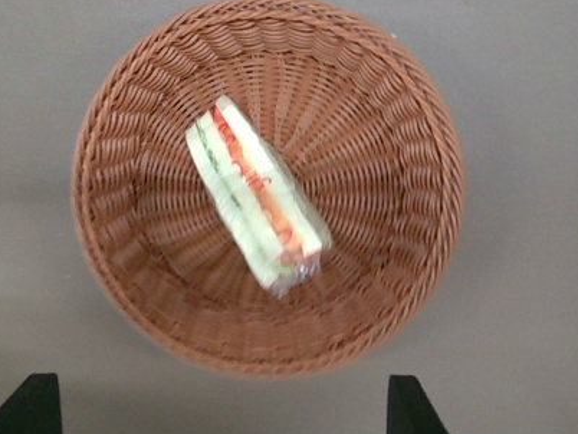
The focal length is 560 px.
### Find the sandwich. Give the pixel, then the depth in millimetres.
<255, 214>, 365 millimetres

### Straight-line distance, the spot at <262, 168> to the round reddish-brown wicker basket at pixel <115, 211>?
139 millimetres

